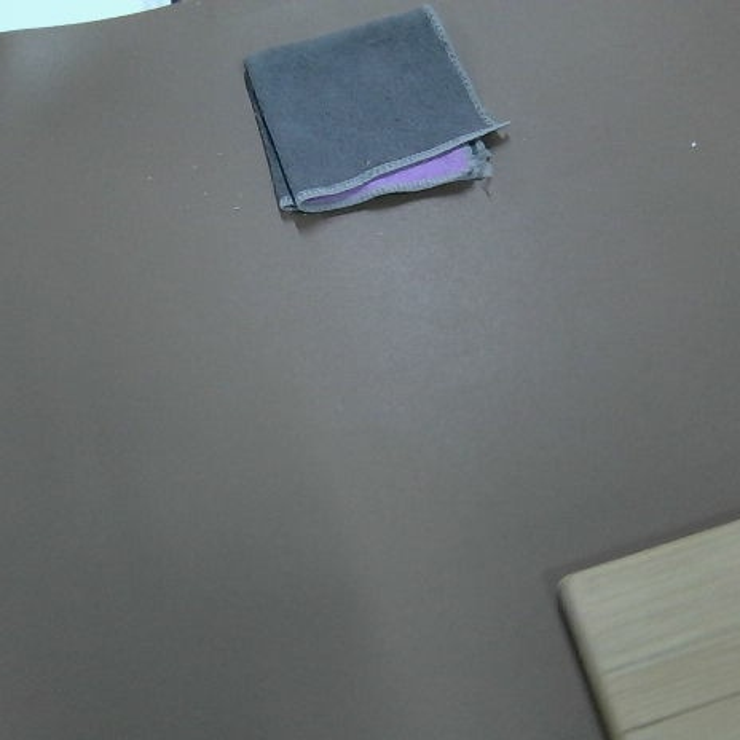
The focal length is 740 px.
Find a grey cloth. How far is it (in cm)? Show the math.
Location: (361, 96)
Endpoints: (264, 150), (475, 94)
Apparent span = sqrt((475 - 264)**2 + (150 - 94)**2) = 218 px
Physical span ~ 13.0 cm
Depth = focal length * physical span / apparent span = 740 * 13.0 / 218 = 44.1 cm
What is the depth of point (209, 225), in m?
0.417
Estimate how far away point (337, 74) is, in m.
0.446
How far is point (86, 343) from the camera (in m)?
0.390
